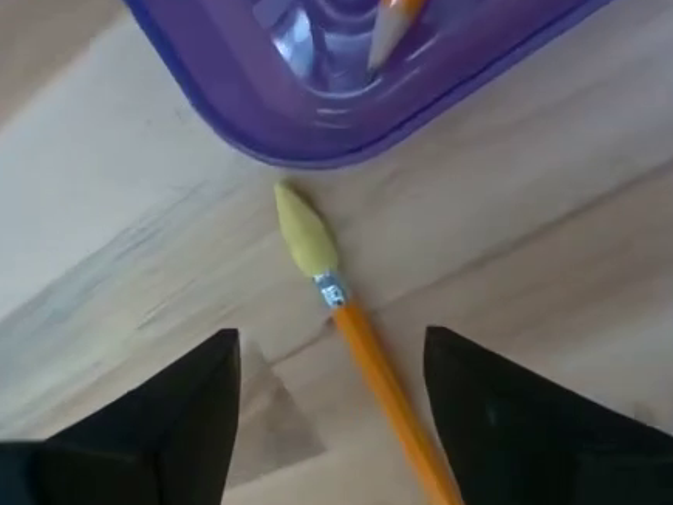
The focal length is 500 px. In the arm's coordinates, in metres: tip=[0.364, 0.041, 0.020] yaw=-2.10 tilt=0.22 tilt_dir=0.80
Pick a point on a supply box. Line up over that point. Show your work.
Supply box: at (319, 73)
Spot straight below the gripper: (349, 311)
Error right in the picture ~ -0.009 m
Error up in the picture ~ 0.059 m
Picture right, in the arm's axes = (cos(yaw), sin(yaw)) = (cos(-2.10), sin(-2.10)) = (-0.505, -0.863)
Picture up, in the arm's axes = (-sin(yaw), cos(yaw)) = (0.863, -0.505)
Move = error right * picture right + error up * picture up = -0.009 * (-0.505, -0.863) + 0.059 * (0.863, -0.505) = (0.055, -0.022) m
New position = tip + move = (0.364, 0.041) + (0.055, -0.022) = (0.419, 0.019) m
Distance to move = sqrt(0.055**2 + (-0.022)**2) = 0.059 m
Lined up before moving (within 0.02 m)? 0.059 >= 0.02, so no
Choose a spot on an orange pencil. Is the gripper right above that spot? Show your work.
Orange pencil: at (389, 391)
Spot straight below the gripper: (349, 311)
Error right in the picture ~ 0.011 m
Error up in the picture ~ -0.023 m
Picture right, in the arm's axes = (cos(yaw), sin(yaw)) = (cos(-2.10), sin(-2.10)) = (-0.505, -0.863)
Picture up, in the arm's axes = (-sin(yaw), cos(yaw)) = (0.863, -0.505)
Move = error right * picture right + error up * picture up = 0.011 * (-0.505, -0.863) + (-0.023) * (0.863, -0.505) = (-0.025, 0.002) m
New position = tip + move = (0.364, 0.041) + (-0.025, 0.002) = (0.339, 0.043) m
Distance to move = sqrt((-0.025)**2 + 0.002**2) = 0.025 m
Lined up (within 0.02 m)? 0.025 >= 0.02, so no
